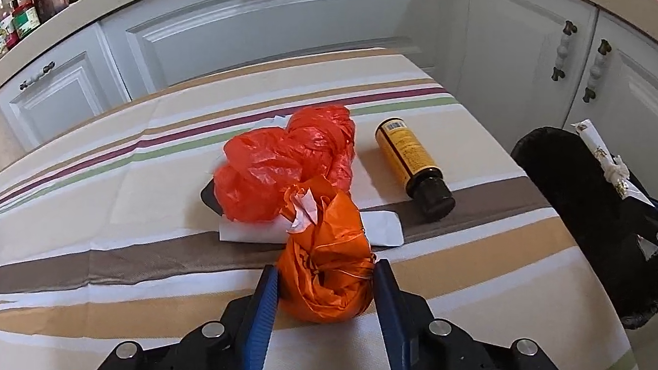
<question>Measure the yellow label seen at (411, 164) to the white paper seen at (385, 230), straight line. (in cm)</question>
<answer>Straight-line distance, the yellow label to the white paper: 4.0cm.</answer>
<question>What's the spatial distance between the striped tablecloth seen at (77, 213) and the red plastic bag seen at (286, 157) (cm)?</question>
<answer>The striped tablecloth and the red plastic bag seen at (286, 157) are 20.0cm apart.</answer>
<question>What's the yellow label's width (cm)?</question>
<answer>The width across the yellow label works out to 2.2cm.</answer>
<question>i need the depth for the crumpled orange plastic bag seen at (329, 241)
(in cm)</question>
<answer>From the viewpoint of this photo, the crumpled orange plastic bag seen at (329, 241) is 11.2cm away.</answer>
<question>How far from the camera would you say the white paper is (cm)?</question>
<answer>As far as I can tell, the white paper is 15.4cm from the camera.</answer>
